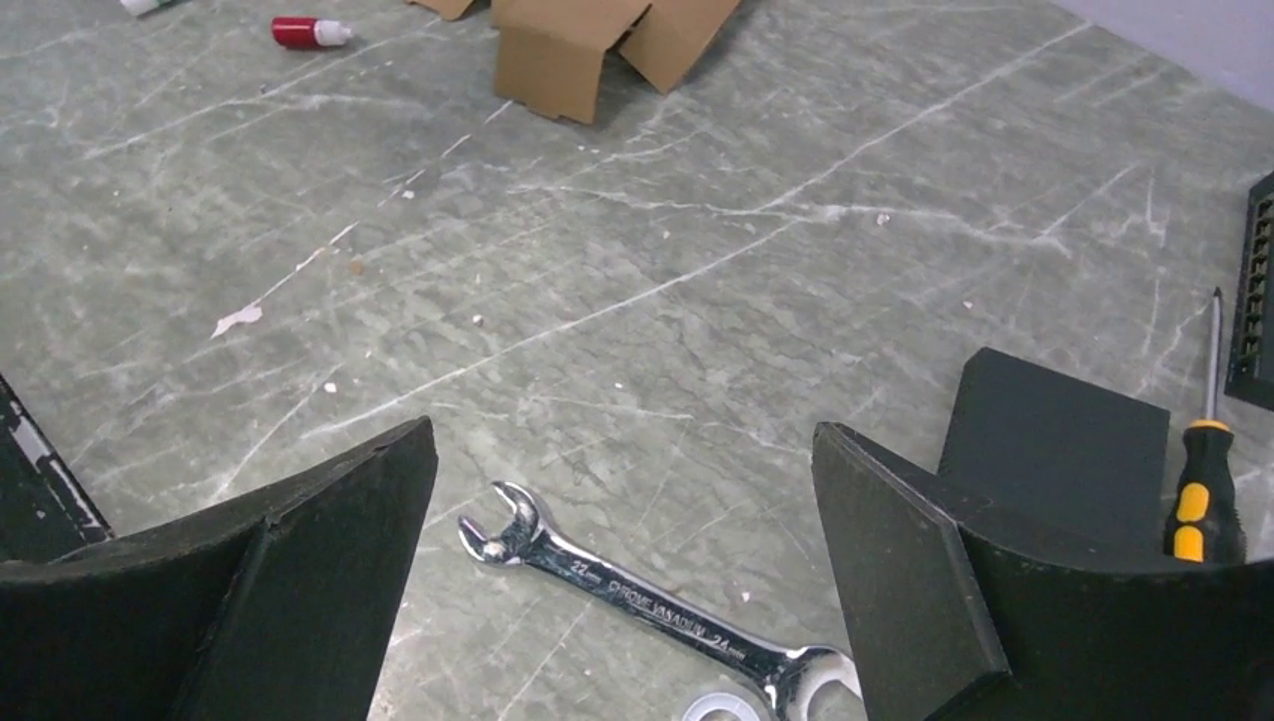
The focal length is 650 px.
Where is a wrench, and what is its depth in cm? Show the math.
Position in the image: (789, 672)
Edge pixels: (504, 530), (817, 691)
Apparent span = √((817 - 504)² + (691 - 530)²) = 352 px
Physical span ≈ 17.4 cm
Depth = focal length · physical span / apparent span = 650 · 17.4 / 352 = 32.1 cm
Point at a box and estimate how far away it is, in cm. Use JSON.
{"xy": [559, 33], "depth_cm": 43.6}
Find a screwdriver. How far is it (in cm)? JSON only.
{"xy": [1205, 539], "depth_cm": 31.3}
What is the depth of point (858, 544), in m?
0.118
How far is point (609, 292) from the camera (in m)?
0.407
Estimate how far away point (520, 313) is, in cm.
40.3
